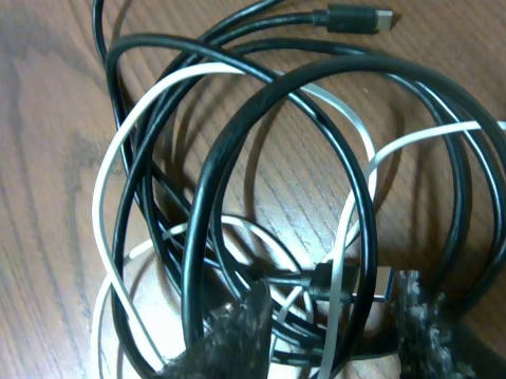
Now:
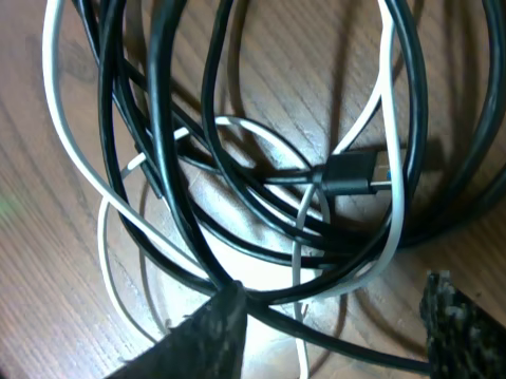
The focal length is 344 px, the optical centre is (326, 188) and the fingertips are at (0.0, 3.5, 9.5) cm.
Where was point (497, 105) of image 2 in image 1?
[458, 236]
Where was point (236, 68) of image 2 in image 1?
[252, 179]
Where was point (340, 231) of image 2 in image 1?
[319, 330]
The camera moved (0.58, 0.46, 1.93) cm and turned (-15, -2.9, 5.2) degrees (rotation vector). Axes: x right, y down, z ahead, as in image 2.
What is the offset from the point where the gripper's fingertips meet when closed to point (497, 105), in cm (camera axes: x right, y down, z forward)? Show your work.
Match in image 1: (458, 236)
Lens distortion: small
Corrected for the turn = (458, 236) rotated by (15, 2.9, -5.2) degrees = (479, 132)
Disparity in y = 132 - 105 = 27 px
Pixels from centre = 132 - 188 = -56 px
Depth = (focal length · move down - pixels from centre · move ahead) / disparity = (344 · 0.46 - (-56) · 1.93) / 27 = (158.24 - (-108.08)) / 27 = 266.32 / 27 = 9.9 cm
Right of the camera = (x - centre x) · depth / focal length = (497 - 326) · 9.9 / 344 = 4.9 cm
Down from the camera = (y - centre y) · depth / focal length = (105 - 188) · 9.9 / 344 = -2.4 cm
From the fingertips = (right, down, depth) - fingertips = (4.9, -2.4, 9.9) - (0.0, 3.5, 9.5) = (4.9, -5.9, 0.4) cm
Would the fingertips close on that exact spot? no
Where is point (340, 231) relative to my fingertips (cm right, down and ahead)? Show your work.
Match in image 1: (319, 330)
Lens distortion: small
Corrected for the turn = (319, 330) rotated by (15, 2.9, -5.2) degrees = (344, 232)
Disparity in x = 344 - 340 = 4 px, too small to triangulate
Depth by eye ≈ 12.3 cm
Right of the camera = (x - centre x) · depth / focal length = (340 - 326) · 12.3 / 344 = 0.5 cm
Down from the camera = (y - centre y) · depth / focal length = (231 - 188) · 12.3 / 344 = 1.5 cm
From the fingertips = (right, down, depth) - fingertips = (0.5, 1.5, 12.3) - (0.0, 3.5, 9.5) = (0.5, -2.0, 2.8) cm
Would the fingertips close on that exact spot? no
